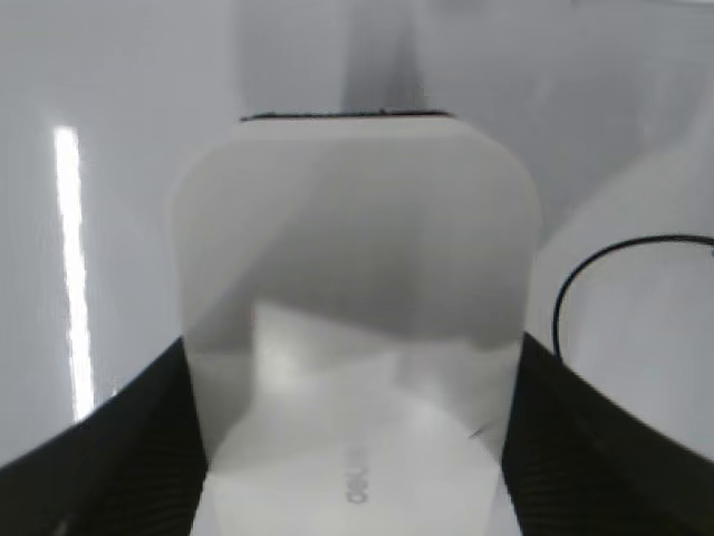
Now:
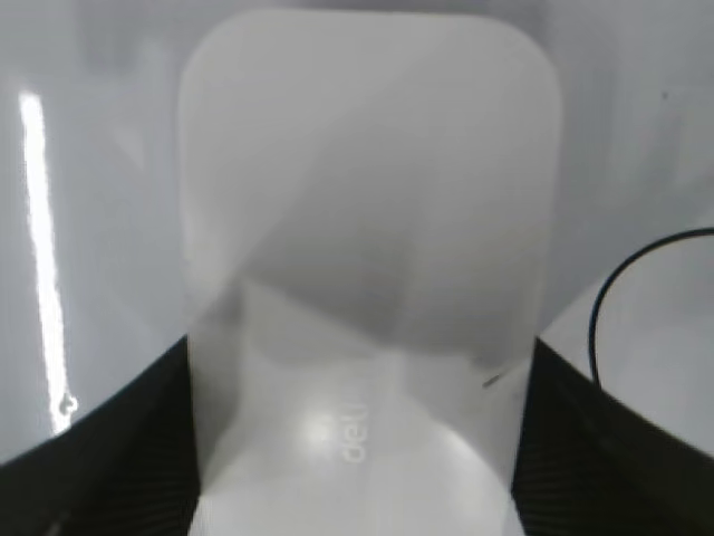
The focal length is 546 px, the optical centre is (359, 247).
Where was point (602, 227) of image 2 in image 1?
[559, 235]
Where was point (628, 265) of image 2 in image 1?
[584, 268]
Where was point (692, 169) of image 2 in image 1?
[632, 185]
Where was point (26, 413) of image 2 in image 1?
[73, 401]
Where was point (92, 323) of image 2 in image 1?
[131, 321]
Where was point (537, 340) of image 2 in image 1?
on the gripper
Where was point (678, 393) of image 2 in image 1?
[638, 383]
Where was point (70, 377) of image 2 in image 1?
[112, 369]
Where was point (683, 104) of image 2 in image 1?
[620, 131]
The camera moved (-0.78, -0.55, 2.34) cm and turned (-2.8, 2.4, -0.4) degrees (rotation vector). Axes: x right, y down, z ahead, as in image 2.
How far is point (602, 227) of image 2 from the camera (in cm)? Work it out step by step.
Match in image 1: (559, 235)
Lens distortion: small
With the camera's turn undone = (559, 235) rotated by (2.8, -2.4, 0.4) degrees = (534, 210)
Parallax in x = 534 - 602 = -68 px
Pixels from centre = 534 - 359 = 175 px
Depth = (focal length * move right - pixels from centre * move ahead) / parallax = (546 * (-0.78) - 175 * 2.34) / (-68) = (-425.88 - 409.5) / (-68) = -835.38 / (-68) = 12.3 cm
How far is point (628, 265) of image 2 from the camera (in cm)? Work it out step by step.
Match in image 1: (584, 268)
Lens distortion: small
With the camera's turn undone = (584, 268) rotated by (2.8, -2.4, 0.4) degrees = (557, 243)
Parallax in x = 557 - 628 = -71 px
Pixels from centre = 557 - 359 = 198 px
Depth = (focal length * move right - pixels from centre * move ahead) / parallax = (546 * (-0.78) - 198 * 2.34) / (-71) = (-425.88 - 463.32) / (-71) = -889.2 / (-71) = 12.5 cm
